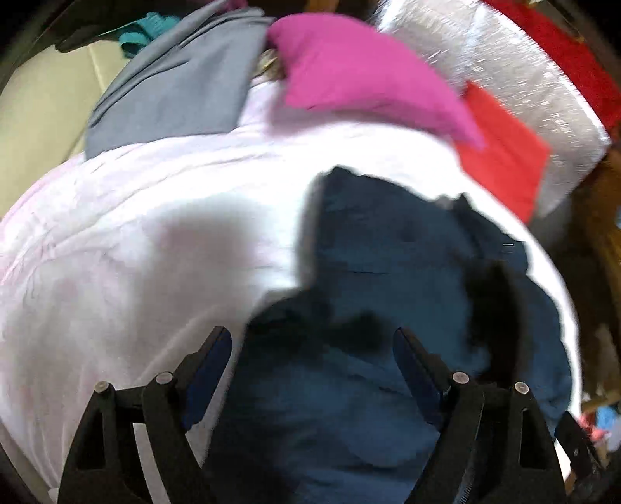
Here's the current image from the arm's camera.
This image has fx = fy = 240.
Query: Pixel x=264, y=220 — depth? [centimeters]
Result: 21.9 cm
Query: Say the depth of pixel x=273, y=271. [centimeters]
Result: 19.3 cm
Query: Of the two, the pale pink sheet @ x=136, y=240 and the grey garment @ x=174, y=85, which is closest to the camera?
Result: The pale pink sheet
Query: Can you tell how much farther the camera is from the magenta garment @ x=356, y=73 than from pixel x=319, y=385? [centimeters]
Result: 9.2 cm
